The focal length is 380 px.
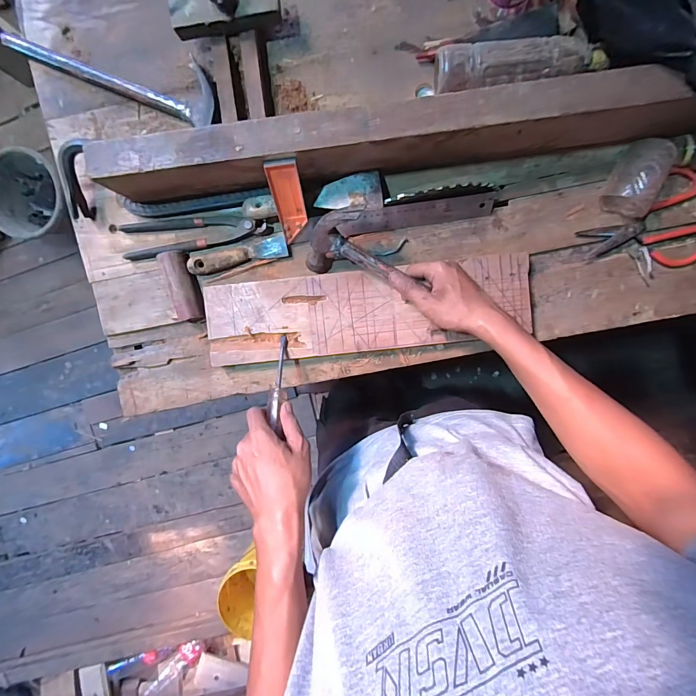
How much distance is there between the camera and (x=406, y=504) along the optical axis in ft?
1.193

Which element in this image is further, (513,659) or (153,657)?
(153,657)

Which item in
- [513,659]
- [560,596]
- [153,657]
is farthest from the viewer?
[153,657]

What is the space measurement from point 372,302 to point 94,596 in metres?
1.837

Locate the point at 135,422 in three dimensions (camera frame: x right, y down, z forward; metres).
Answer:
(-0.857, 0.300, 1.521)

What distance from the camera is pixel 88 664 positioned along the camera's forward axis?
1.540 m

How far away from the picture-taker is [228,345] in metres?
0.570

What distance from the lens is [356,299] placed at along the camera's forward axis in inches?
21.71

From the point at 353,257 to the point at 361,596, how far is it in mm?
385

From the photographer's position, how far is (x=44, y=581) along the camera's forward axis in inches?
62.93

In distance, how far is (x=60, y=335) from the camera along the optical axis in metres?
1.535

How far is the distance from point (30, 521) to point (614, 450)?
2090mm

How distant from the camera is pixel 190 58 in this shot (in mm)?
525

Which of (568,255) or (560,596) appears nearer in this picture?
(560,596)

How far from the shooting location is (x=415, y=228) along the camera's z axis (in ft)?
1.861

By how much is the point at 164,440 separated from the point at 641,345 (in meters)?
1.804

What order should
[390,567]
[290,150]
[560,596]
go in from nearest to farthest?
[560,596] → [390,567] → [290,150]

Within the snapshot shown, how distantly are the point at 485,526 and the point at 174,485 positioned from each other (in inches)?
60.06

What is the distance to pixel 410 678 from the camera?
224 mm

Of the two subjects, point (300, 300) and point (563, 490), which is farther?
point (300, 300)

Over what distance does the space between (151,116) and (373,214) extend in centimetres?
35.4

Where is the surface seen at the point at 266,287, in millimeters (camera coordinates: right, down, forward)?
(-121, -88, 555)

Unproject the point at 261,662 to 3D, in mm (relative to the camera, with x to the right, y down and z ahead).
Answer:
(-88, 320, 382)
